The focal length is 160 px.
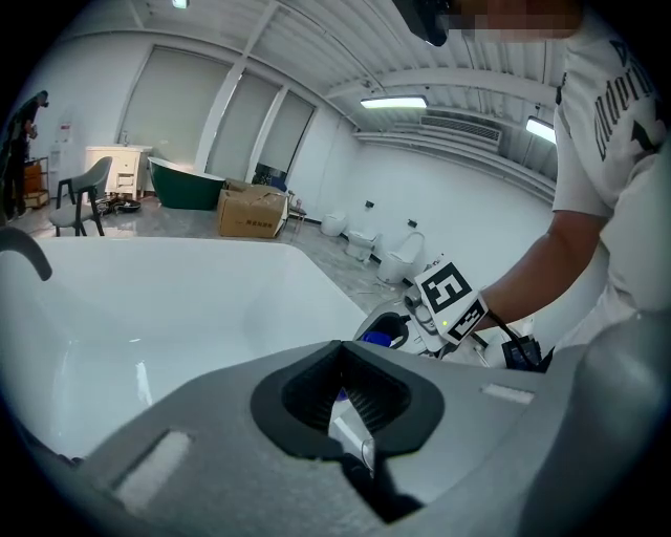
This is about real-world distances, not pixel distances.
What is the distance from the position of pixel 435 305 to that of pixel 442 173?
3.514 m

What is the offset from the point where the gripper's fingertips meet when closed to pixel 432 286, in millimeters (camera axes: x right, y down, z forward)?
(115, -26, 74)

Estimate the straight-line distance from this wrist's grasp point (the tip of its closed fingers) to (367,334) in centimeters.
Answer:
14.3

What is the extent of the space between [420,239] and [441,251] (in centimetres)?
45.4

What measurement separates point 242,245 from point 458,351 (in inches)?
102.66

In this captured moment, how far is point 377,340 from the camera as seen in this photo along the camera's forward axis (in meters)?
0.223

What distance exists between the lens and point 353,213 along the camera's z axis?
13.018ft

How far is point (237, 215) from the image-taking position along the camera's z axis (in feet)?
5.632

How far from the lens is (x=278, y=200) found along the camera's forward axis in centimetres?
196.7

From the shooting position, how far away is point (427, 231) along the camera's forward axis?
9.093ft

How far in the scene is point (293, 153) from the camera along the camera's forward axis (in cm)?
304.4

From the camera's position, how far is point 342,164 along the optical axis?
376.2 centimetres

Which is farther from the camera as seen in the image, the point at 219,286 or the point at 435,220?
the point at 435,220

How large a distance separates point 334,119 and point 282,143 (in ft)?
4.676

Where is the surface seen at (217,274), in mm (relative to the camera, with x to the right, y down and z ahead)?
(-501, 36, 577)

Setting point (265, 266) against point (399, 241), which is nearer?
point (265, 266)

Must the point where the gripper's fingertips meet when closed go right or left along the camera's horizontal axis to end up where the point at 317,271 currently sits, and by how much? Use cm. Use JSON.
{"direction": "left", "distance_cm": 10.1}

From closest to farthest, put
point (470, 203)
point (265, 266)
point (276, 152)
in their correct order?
1. point (265, 266)
2. point (470, 203)
3. point (276, 152)

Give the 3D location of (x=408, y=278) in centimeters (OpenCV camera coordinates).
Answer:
(145.6, 25.7, 304.1)

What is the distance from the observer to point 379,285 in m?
2.427

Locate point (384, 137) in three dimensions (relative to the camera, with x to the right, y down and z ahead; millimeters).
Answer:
(1046, -2807, 2839)

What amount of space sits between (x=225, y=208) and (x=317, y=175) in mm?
2676

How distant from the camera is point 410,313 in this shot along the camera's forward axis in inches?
8.26

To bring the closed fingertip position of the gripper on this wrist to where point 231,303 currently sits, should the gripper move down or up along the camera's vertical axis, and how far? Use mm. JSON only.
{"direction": "down", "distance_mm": 116}

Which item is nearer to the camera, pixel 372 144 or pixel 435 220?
pixel 435 220

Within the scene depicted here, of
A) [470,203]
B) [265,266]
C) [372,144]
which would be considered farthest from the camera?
[372,144]

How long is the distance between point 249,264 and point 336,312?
1.440 ft
